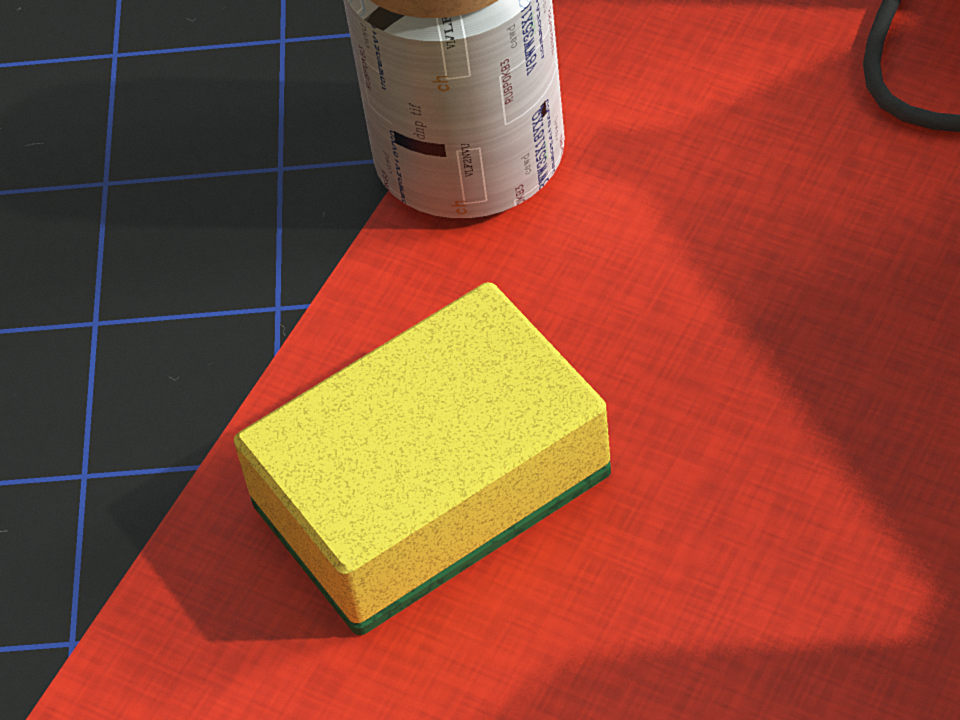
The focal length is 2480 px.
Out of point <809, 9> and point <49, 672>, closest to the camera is point <49, 672>.
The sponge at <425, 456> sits 0.71 metres from the camera.
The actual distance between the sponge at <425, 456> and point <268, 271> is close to 0.12 metres.
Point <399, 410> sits 0.72 metres from the camera.
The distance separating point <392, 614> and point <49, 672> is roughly 0.10 metres.
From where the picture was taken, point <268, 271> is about 0.80 metres away.
